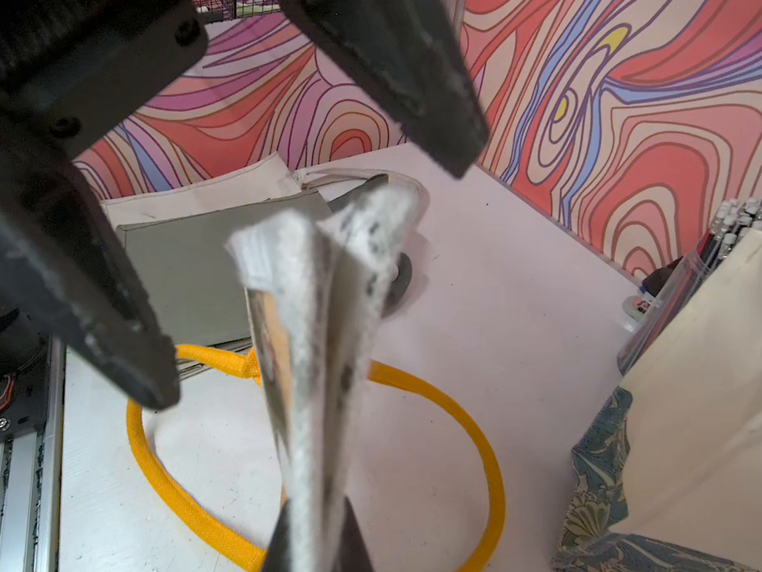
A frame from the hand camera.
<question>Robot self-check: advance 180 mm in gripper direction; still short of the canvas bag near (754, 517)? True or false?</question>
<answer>False.</answer>
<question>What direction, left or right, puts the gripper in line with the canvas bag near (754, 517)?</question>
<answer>From what I can see, right.</answer>
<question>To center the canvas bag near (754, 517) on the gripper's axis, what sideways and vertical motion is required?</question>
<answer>You'd move 226 mm to the right and 113 mm down.</answer>
